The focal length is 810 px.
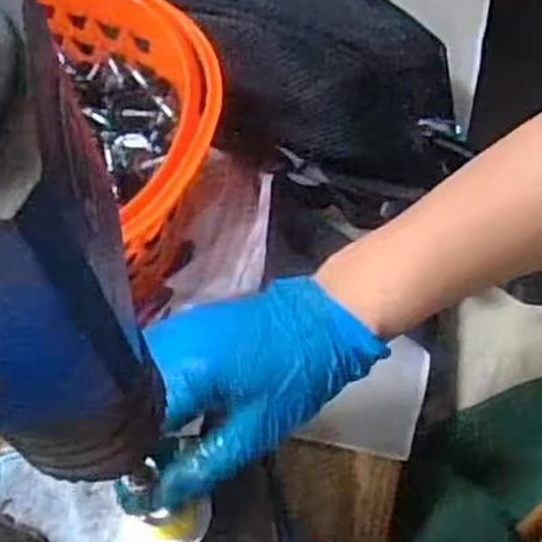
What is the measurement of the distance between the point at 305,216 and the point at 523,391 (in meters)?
0.187

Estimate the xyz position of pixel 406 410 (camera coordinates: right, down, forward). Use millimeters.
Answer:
(85, 87, 490)

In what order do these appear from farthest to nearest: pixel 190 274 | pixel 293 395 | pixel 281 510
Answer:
pixel 190 274 → pixel 281 510 → pixel 293 395

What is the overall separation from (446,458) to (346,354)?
190mm

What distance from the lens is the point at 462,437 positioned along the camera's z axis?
1.690 feet

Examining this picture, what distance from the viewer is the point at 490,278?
377 mm

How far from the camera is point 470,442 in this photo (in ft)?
1.673

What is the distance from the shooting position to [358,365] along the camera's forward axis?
36.3cm

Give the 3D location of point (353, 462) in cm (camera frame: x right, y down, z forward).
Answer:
(5.0, 11.5, 47.7)

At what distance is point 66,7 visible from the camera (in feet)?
1.674

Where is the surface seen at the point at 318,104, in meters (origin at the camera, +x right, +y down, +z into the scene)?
(0.033, -0.110, 0.542)

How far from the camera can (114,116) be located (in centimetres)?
49.6

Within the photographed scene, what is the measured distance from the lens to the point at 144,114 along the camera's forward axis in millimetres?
491

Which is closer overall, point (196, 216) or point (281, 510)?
point (281, 510)

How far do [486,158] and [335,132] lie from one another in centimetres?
17.8

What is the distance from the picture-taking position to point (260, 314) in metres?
0.373

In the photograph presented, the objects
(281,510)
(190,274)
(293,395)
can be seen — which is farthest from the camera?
(190,274)

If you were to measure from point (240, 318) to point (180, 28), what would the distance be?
194 mm

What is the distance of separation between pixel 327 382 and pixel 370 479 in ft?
0.454

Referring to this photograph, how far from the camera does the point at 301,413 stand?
1.185 feet

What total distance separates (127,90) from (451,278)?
239mm
